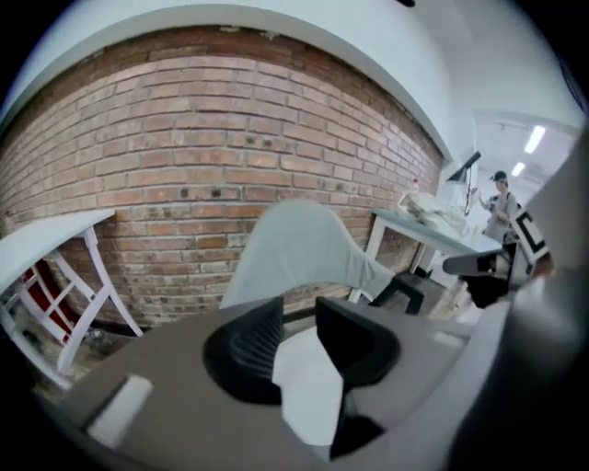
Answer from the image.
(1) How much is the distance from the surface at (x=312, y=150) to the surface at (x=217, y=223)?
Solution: 0.455 meters.
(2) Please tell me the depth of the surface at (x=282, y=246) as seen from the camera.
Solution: 0.368 meters.
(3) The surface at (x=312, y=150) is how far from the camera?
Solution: 0.502 meters.
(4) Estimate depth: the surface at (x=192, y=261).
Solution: 0.467 meters.
